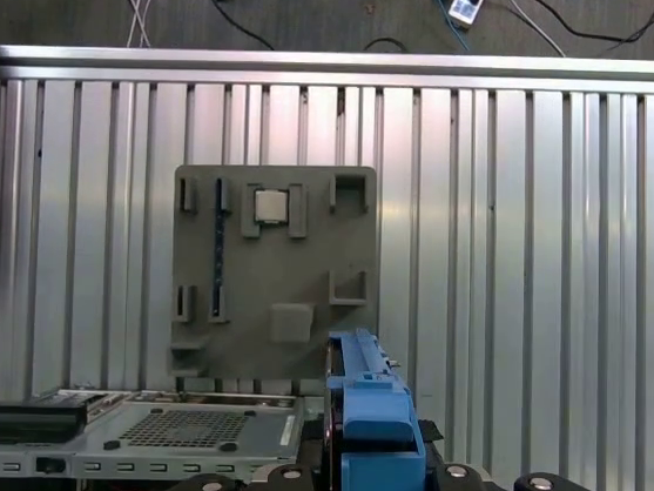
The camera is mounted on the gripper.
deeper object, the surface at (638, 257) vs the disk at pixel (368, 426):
The surface at (638, 257).
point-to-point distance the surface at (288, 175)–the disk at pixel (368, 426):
385 mm.
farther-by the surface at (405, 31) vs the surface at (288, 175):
883 mm.
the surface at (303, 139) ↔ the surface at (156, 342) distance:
262 mm.
